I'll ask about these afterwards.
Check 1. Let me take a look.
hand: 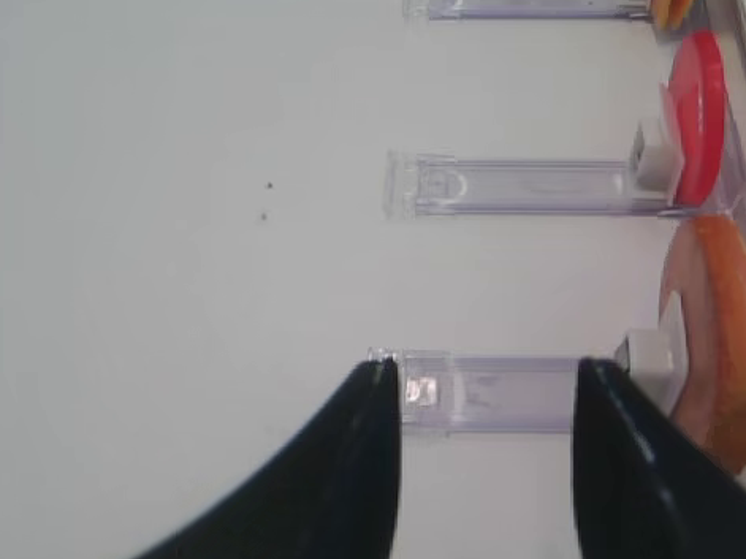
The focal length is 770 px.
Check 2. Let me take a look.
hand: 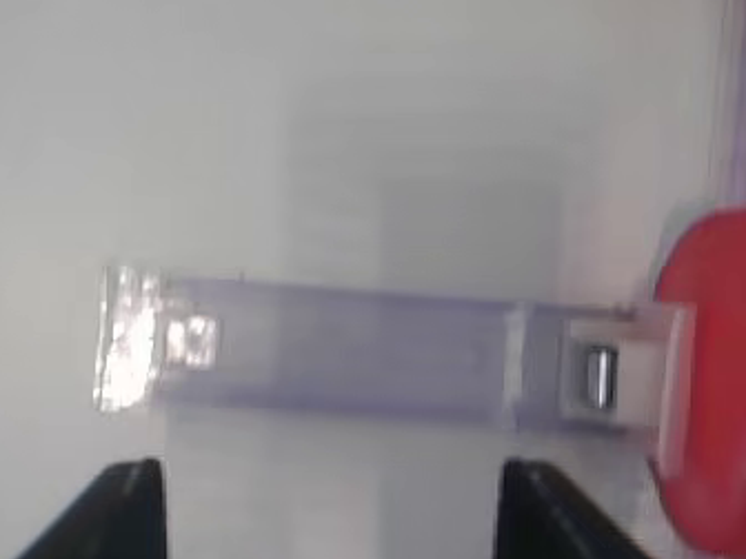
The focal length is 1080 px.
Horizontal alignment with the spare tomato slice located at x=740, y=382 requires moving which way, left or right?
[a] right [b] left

a

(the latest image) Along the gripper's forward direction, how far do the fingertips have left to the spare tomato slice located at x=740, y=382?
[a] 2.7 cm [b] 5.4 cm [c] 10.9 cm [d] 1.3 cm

c

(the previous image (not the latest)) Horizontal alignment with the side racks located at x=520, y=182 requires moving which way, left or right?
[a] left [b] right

b

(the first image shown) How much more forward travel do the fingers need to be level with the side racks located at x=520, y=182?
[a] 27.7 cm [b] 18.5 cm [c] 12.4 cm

a

